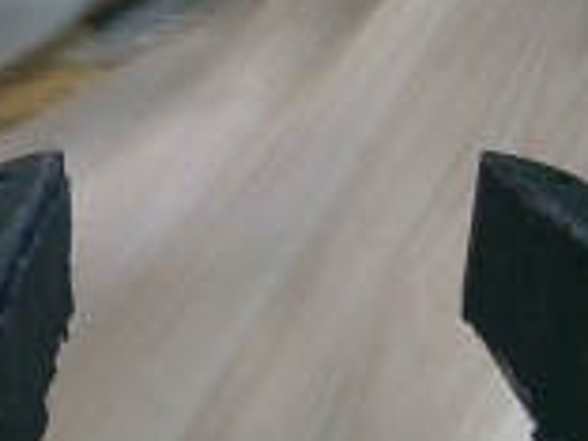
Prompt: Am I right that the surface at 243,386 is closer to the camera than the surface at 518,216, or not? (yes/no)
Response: No

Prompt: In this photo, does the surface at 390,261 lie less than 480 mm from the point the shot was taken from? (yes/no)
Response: Yes

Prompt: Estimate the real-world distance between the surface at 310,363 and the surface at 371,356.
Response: My estimate is 14 mm.

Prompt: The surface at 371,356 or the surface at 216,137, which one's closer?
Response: Closer: the surface at 371,356

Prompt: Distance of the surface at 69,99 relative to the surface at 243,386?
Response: The distance is about 94 mm.

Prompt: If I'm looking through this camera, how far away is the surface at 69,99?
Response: Approximately 218 mm.

